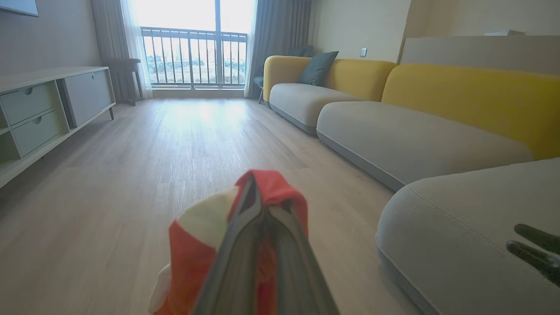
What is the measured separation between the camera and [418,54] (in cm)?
183.6

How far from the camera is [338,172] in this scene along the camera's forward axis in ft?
4.649

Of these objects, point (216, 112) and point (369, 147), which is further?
point (216, 112)

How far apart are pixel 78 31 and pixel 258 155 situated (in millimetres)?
2325

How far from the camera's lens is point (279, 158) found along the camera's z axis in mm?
1567

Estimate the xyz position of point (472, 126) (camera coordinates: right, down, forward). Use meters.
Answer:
(1.069, -0.174, 1.261)

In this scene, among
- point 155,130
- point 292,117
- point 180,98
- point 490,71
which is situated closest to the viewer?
point 490,71

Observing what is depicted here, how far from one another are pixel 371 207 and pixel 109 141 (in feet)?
6.215

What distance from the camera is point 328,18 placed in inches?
115.87

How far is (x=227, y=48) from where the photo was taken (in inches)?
131.79

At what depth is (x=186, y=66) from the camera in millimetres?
3267

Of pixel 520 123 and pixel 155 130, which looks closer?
pixel 520 123

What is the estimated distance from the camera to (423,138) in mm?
1042

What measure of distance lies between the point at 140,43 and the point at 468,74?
3448 millimetres

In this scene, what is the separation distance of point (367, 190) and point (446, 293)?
0.734 meters

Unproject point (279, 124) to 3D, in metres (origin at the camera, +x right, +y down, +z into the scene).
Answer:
(-0.008, -0.345, 2.330)

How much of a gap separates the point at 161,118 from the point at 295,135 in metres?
1.413

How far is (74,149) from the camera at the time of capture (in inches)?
58.96

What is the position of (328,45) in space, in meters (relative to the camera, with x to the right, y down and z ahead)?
(0.642, -1.510, 3.011)

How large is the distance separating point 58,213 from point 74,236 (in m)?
0.214

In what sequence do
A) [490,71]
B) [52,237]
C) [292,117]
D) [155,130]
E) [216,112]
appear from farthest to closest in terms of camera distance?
[216,112], [292,117], [155,130], [490,71], [52,237]

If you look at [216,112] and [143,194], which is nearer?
[143,194]

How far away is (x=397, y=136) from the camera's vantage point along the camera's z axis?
3.749 feet
